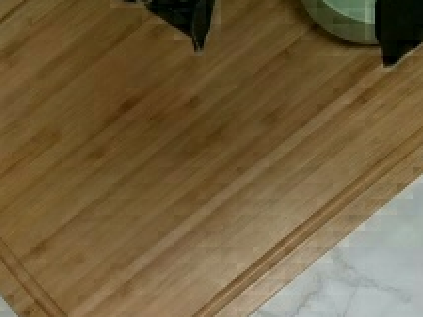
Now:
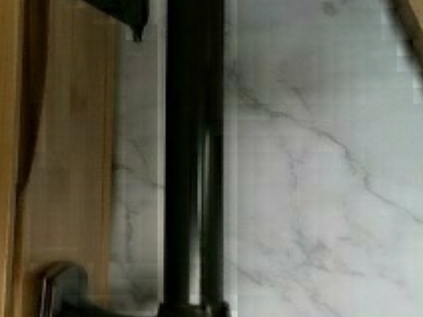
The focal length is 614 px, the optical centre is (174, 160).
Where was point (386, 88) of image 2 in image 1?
out of view
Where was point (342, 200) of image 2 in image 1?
out of view
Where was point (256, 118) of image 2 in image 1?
out of view
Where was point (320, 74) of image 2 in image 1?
out of view
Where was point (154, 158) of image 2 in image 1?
out of view
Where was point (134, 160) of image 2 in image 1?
out of view
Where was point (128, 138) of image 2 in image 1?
out of view
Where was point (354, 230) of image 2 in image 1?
out of view
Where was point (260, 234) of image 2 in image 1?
out of view
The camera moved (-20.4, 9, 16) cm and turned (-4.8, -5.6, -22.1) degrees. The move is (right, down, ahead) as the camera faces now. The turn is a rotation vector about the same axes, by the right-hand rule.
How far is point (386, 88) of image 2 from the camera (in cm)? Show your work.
Match in image 1: out of view, so can't triangulate
Depth by eye ≈ 29.9 cm
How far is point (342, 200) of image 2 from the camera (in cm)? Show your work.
Match in image 1: out of view, so can't triangulate
Depth by eye ≈ 29.7 cm
